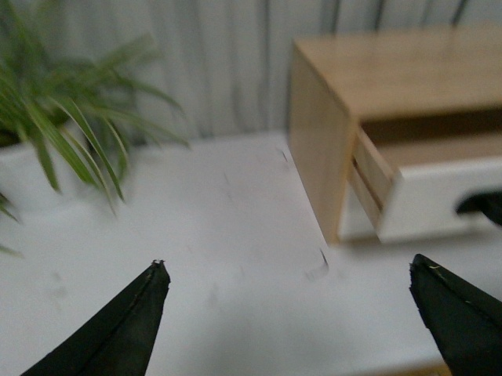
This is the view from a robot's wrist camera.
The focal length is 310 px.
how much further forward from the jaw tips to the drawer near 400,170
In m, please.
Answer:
0.147 meters
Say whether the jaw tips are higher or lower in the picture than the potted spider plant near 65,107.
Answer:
lower
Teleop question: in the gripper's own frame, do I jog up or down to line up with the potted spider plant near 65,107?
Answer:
down
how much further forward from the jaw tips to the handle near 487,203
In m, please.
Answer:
0.146 meters
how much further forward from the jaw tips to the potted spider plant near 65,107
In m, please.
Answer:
0.335 meters
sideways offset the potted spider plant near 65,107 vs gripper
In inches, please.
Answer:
10.0 inches left
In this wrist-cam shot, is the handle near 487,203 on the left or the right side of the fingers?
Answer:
right
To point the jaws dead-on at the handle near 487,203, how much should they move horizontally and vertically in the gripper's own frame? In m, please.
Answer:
0.193 meters right / 0.070 meters down
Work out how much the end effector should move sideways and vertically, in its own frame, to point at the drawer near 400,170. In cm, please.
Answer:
11.1 centimeters right / 4.0 centimeters down
